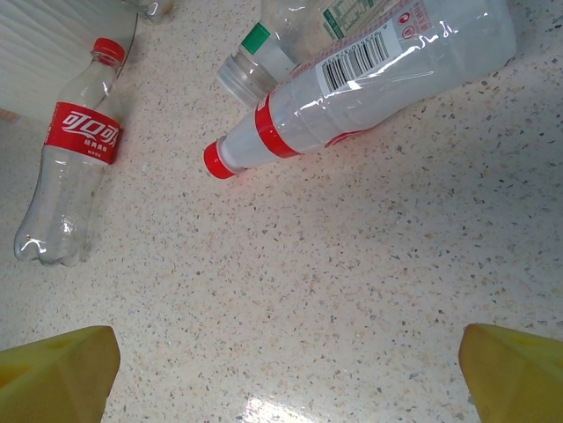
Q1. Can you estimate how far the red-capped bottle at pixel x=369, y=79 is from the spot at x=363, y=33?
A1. ~2.6 cm.

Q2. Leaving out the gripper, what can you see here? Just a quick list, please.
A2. Plastic bottles, a ridged white object, a speckled surface

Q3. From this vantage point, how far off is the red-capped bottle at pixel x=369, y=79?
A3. ~18.0 cm.

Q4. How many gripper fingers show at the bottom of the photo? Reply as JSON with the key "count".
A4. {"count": 2}

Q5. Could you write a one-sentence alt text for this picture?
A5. Plastic bottles lie on a pale speckled surface in front of two yellow gripper fingers.

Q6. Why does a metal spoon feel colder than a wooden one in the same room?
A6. Metal conducts heat away from your hand faster than wood does, even though both are at the same temperature.

